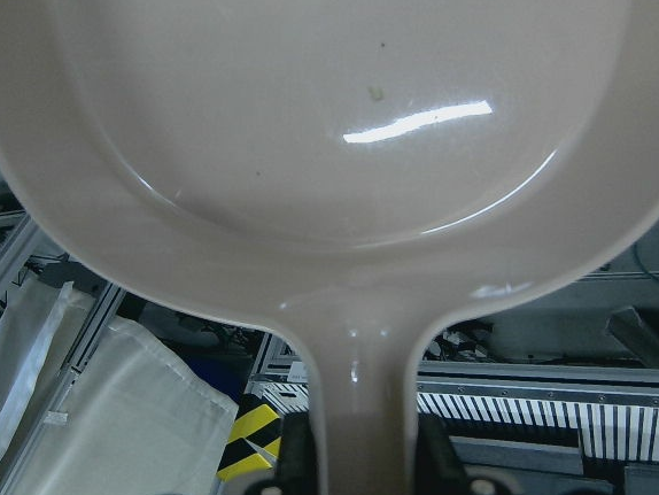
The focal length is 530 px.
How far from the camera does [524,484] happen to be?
1.08 metres

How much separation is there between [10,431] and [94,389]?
0.26 metres

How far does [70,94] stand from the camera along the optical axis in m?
0.19

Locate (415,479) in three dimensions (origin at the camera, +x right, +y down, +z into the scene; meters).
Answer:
(0.022, 0.059, 0.135)

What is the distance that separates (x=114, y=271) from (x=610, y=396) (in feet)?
3.06

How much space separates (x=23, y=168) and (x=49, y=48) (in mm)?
52

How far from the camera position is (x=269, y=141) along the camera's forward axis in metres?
0.21

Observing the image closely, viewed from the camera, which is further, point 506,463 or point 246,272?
point 506,463

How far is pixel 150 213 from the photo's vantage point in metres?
0.20

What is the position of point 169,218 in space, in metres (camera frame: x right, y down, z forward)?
(-0.061, -0.011, 0.202)

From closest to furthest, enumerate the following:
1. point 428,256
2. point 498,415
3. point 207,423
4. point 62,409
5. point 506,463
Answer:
point 428,256 → point 498,415 → point 506,463 → point 62,409 → point 207,423

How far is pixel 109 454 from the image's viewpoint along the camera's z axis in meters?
1.58

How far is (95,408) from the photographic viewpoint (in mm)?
1548

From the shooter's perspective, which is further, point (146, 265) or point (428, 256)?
point (428, 256)

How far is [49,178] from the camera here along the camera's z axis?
17.4 cm

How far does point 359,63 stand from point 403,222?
6.2cm

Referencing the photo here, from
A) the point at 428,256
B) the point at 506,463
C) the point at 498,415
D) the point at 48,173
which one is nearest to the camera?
the point at 48,173

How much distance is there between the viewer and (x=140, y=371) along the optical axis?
1.72 m

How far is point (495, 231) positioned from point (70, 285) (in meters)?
1.59

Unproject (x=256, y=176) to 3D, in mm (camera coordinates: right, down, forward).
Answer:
(-29, -28, 211)

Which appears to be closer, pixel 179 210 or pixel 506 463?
pixel 179 210

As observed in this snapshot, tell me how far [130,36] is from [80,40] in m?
0.02

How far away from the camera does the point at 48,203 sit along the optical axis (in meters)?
0.17
